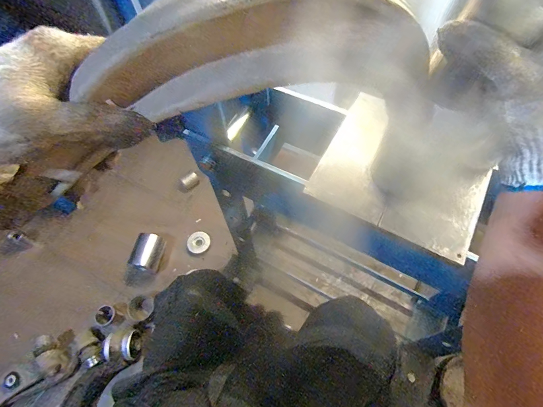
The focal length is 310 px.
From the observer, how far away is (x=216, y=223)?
3.429 feet

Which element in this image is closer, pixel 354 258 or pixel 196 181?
pixel 354 258

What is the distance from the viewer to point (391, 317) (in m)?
0.88

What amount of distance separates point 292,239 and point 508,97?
805 mm

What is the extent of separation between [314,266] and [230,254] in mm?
270

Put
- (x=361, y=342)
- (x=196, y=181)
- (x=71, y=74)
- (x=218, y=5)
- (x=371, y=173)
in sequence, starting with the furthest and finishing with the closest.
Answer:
(x=196, y=181), (x=361, y=342), (x=371, y=173), (x=71, y=74), (x=218, y=5)

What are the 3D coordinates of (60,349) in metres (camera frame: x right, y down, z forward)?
(-0.569, 0.394, 0.839)

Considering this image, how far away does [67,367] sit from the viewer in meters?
0.83

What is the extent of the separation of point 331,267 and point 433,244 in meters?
0.63

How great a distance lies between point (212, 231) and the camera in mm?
1040

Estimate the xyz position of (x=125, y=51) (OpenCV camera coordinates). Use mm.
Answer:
(-83, -86, 177)

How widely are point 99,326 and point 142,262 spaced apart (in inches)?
8.13

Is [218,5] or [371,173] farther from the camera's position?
[371,173]

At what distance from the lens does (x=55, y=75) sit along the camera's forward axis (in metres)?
0.19

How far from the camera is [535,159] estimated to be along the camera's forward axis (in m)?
0.22

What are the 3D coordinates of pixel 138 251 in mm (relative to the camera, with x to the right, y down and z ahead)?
(-404, 146, 945)

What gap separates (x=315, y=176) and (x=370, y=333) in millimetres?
359

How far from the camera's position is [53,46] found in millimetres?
190

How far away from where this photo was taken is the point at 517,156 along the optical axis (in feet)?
0.74

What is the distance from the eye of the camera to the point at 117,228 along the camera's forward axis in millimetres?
1110

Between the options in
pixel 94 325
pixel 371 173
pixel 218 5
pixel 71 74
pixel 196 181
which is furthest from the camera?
pixel 196 181

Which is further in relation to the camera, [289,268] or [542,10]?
[289,268]

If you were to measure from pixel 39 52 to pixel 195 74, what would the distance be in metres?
0.09
